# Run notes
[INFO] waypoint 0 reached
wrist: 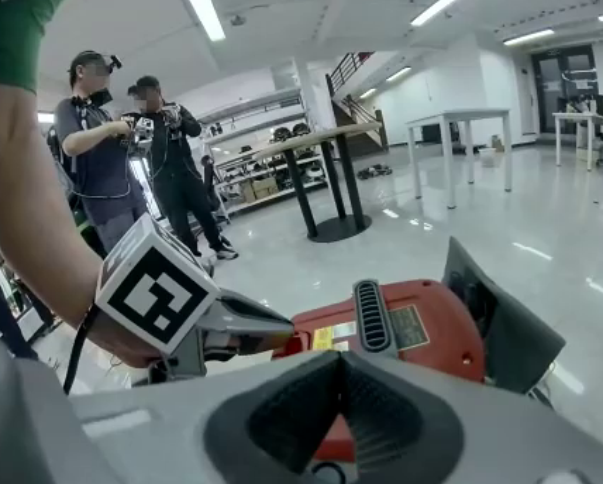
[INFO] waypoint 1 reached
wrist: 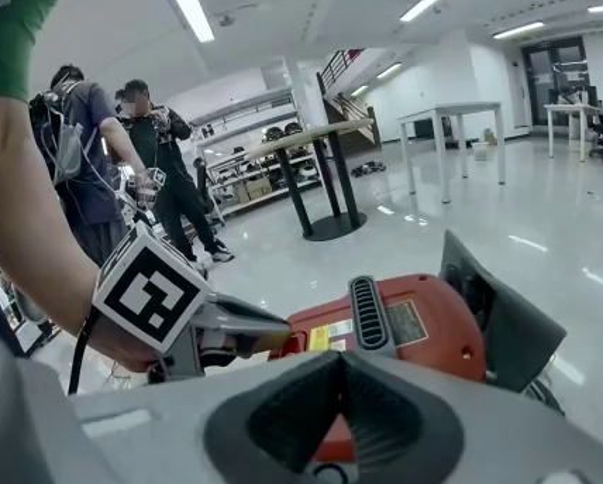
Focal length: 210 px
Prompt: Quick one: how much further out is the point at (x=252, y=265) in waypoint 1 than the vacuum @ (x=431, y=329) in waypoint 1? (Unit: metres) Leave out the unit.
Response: 1.46

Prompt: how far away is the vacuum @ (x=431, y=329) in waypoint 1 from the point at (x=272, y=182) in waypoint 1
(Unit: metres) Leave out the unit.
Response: 3.88

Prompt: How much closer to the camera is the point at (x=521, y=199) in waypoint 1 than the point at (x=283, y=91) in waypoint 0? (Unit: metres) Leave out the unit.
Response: 2.19

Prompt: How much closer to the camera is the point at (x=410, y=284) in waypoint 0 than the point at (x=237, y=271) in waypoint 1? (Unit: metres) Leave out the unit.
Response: 1.39

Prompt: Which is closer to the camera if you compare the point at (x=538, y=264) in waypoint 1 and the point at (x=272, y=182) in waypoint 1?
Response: point at (x=538, y=264) in waypoint 1

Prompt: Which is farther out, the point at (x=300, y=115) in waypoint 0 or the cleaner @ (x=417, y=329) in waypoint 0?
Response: point at (x=300, y=115) in waypoint 0

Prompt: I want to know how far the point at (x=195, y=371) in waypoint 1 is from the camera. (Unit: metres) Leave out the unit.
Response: 0.17

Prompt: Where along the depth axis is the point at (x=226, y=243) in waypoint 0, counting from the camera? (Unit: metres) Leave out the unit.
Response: 2.07

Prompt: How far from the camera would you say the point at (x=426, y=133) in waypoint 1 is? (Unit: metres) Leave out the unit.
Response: 4.56

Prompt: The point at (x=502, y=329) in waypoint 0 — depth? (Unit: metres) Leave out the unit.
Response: 0.19

